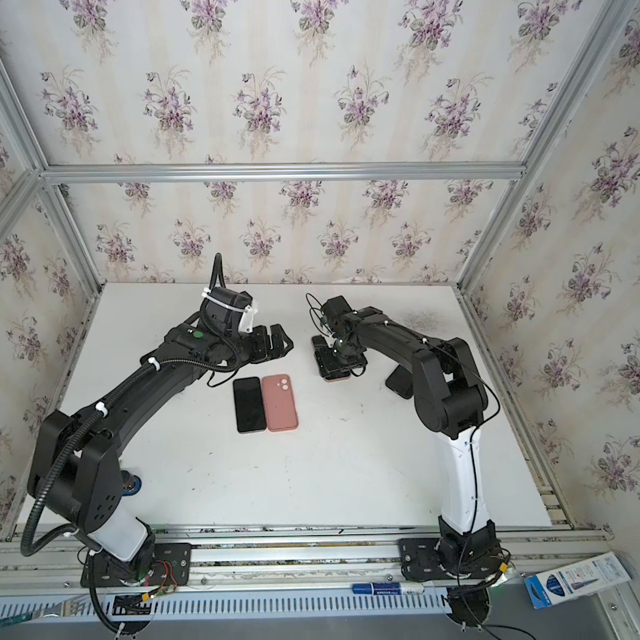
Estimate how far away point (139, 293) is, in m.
1.247
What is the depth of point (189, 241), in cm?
118.5
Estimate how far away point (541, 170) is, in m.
0.965
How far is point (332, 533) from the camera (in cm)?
80.8
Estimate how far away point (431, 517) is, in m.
0.817
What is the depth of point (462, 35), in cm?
80.5
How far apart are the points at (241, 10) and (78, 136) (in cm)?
48.3
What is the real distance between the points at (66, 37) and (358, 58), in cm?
61.6
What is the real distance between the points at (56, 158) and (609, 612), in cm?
154.0
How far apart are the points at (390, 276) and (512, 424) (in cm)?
55.4
